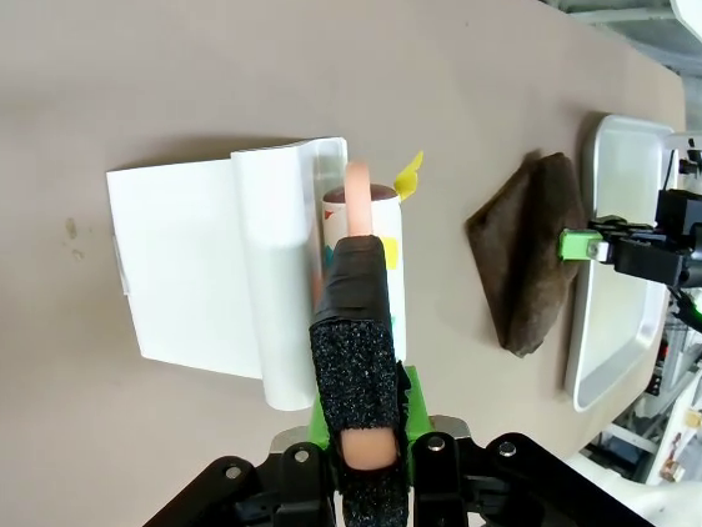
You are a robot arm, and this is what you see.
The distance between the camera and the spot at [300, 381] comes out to 0.179 m.
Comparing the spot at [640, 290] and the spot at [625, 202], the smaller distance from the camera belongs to the spot at [625, 202].
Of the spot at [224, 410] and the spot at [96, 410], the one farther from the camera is the spot at [224, 410].
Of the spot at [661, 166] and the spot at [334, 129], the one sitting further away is the spot at [661, 166].
